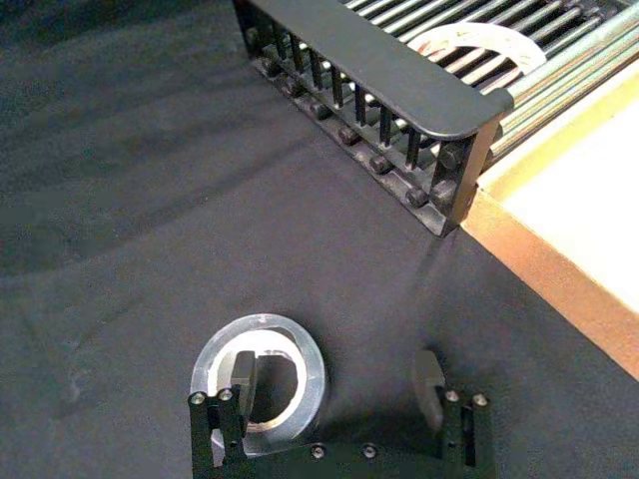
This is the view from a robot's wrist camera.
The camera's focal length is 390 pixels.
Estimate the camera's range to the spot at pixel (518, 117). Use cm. Around 18 centimeters.
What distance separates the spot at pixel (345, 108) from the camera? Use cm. Somewhere near 25 centimeters.
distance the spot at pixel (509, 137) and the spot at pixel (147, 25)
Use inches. Approximately 14 inches.
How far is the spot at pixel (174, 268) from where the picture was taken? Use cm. I'd say 23 centimeters.
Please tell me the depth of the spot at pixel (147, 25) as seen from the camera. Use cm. The spot at pixel (147, 25) sits about 37 centimeters away.
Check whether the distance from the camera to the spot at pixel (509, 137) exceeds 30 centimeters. no
